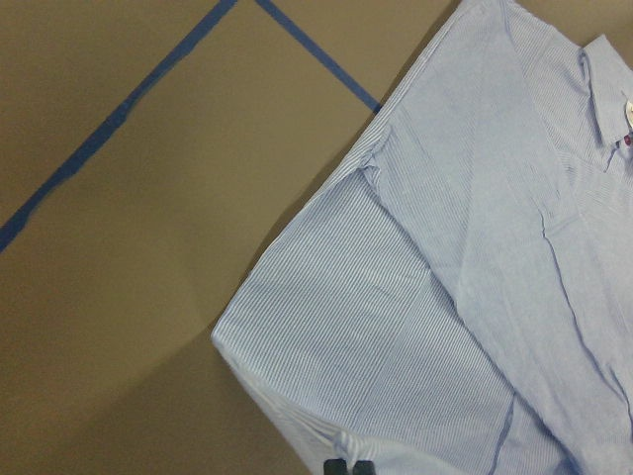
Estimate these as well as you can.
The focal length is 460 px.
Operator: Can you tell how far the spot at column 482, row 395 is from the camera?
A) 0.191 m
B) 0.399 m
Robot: B) 0.399 m
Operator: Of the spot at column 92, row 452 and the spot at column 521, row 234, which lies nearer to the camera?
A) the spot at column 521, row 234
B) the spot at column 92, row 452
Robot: B) the spot at column 92, row 452
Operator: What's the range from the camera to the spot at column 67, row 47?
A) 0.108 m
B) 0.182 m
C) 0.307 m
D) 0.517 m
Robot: C) 0.307 m
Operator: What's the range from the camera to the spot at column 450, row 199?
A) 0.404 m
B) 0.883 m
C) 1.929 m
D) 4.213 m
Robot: A) 0.404 m
